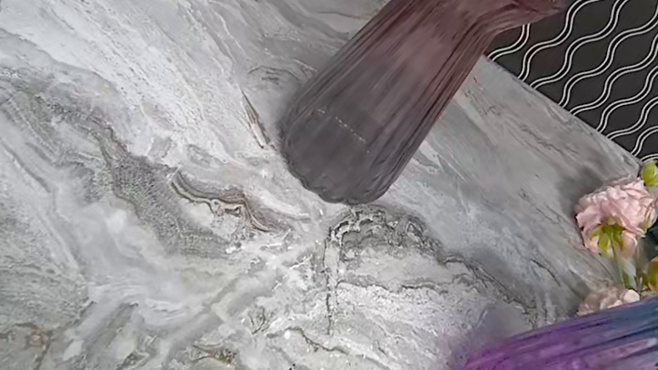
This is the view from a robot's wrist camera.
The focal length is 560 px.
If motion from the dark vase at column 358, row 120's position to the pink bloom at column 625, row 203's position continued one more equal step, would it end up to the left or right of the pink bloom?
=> right
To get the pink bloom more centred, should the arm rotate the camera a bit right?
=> yes
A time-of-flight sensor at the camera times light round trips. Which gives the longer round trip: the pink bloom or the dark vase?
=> the pink bloom
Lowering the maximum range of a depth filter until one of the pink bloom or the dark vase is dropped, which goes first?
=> the pink bloom
